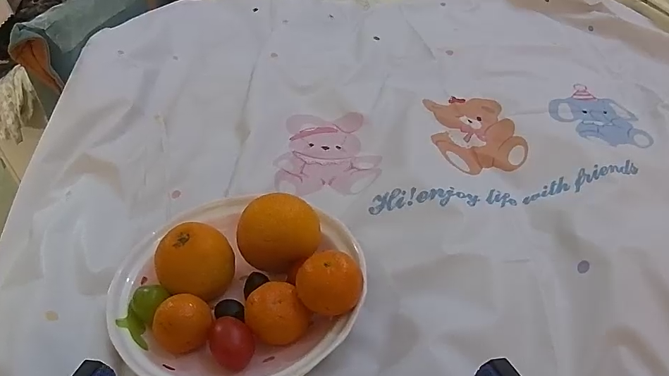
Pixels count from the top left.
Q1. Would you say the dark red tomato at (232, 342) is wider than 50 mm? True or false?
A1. False

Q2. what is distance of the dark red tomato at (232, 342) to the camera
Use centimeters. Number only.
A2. 27.7

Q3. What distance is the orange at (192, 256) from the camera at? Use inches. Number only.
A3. 12.2

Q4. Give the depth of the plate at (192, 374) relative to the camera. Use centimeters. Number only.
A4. 27.8

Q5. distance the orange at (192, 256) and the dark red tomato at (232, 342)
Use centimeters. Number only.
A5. 7.2

